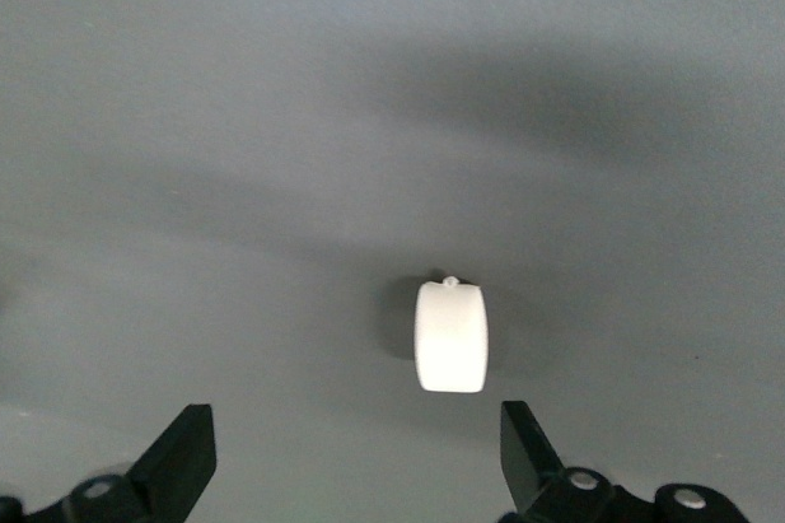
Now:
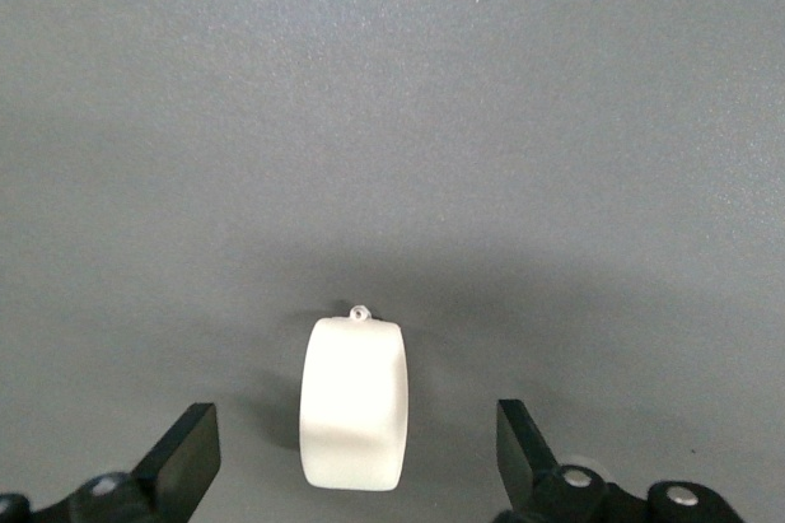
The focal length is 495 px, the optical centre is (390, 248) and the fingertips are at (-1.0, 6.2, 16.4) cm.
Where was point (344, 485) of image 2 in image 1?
[448, 390]
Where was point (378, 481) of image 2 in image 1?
[469, 386]
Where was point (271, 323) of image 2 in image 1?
[387, 287]
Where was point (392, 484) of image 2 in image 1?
[480, 387]
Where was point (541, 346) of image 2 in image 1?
[595, 282]
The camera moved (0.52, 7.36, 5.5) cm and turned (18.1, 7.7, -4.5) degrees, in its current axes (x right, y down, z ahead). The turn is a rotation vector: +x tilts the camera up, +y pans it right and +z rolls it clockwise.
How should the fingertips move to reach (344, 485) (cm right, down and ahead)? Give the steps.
Match in image 1: (448, 390)
Lens distortion: small
Without the rotation = (448, 390) rotated by (-18.1, -7.7, 4.5) degrees = (365, 584)
Disparity in y = 584 - 485 = 99 px
Pixels from centre = 584 - 248 = 336 px
Depth = (focal length · move down - pixels from centre · move ahead) / disparity = (495 · 7.36 - 336 · 5.5) / 99 = (3643.2 - 1848) / 99 = 1795.2 / 99 = 18.1 cm
Right of the camera = (x - centre x) · depth / focal length = (344 - 390) · 18.1 / 495 = -1.7 cm
Down from the camera = (y - centre y) · depth / focal length = (485 - 248) · 18.1 / 495 = 8.7 cm
Offset = (right, down, depth) - fingertips = (-1.7, 8.7, 18.1) - (-1.0, 6.2, 16.4) = (-0.7, 2.5, 1.7) cm
Between the fingers? no
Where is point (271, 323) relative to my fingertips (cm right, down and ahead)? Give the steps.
Match in image 1: (387, 287)
Lens distortion: small
Without the rotation = (387, 287) rotated by (-18.1, -7.7, 4.5) degrees = (307, 452)
Disparity in y = 452 - 323 = 129 px
Pixels from centre = 452 - 248 = 204 px
Depth = (focal length · move down - pixels from centre · move ahead) / disparity = (495 · 7.36 - 204 · 5.5) / 129 = (3643.2 - 1122) / 129 = 2521.2 / 129 = 19.5 cm
Right of the camera = (x - centre x) · depth / focal length = (271 - 390) · 19.5 / 495 = -4.7 cm
Down from the camera = (y - centre y) · depth / focal length = (323 - 248) · 19.5 / 495 = 3.0 cm
Offset = (right, down, depth) - fingertips = (-4.7, 3.0, 19.5) - (-1.0, 6.2, 16.4) = (-3.7, -3.2, 3.1) cm
Between the fingers? no
